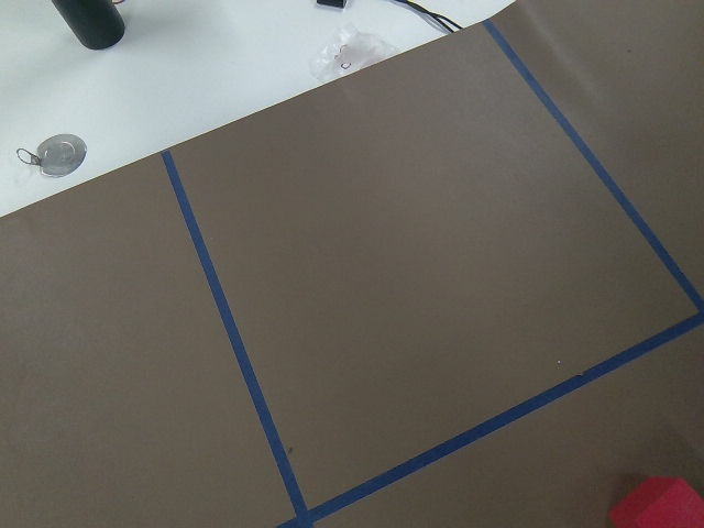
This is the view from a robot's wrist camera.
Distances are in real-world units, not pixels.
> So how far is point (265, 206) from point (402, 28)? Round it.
Just about 37cm.
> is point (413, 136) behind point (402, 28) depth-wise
No.
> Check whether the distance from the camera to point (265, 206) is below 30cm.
No.
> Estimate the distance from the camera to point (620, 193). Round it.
Estimated at 52cm.
